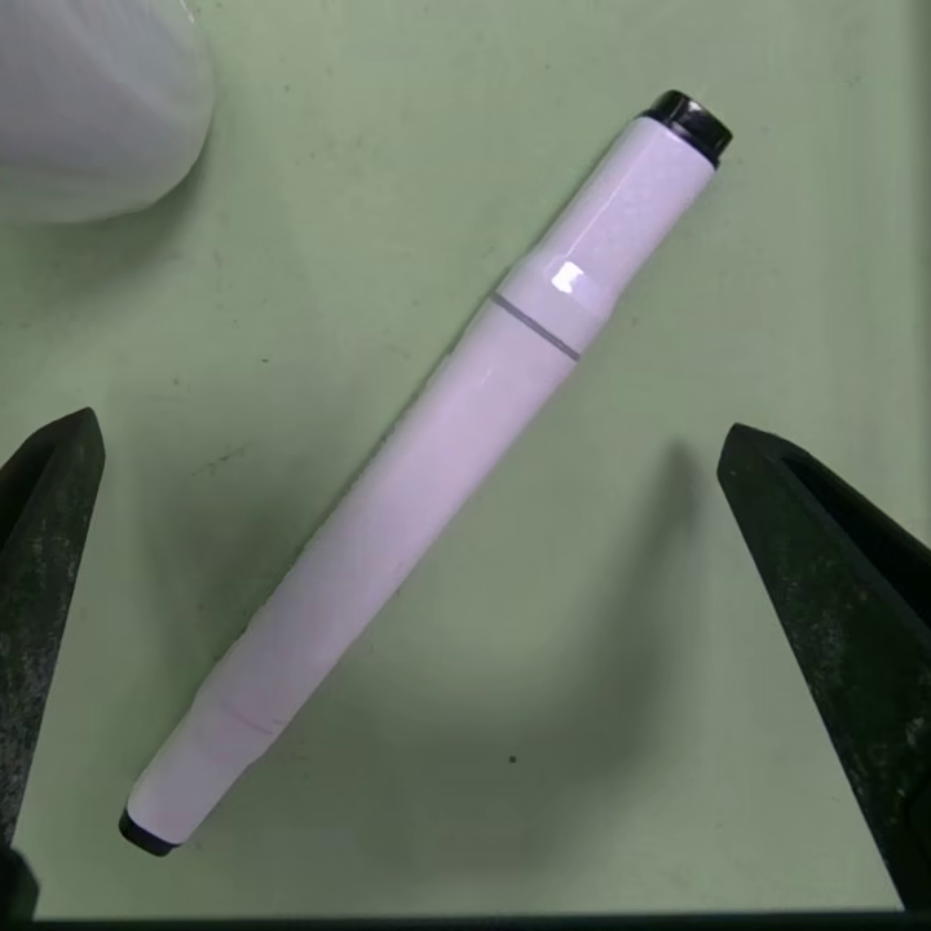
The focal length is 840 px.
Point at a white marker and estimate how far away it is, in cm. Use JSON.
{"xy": [419, 473], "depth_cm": 12.8}
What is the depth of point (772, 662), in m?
0.152
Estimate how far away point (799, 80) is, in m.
0.123
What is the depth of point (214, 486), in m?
0.147
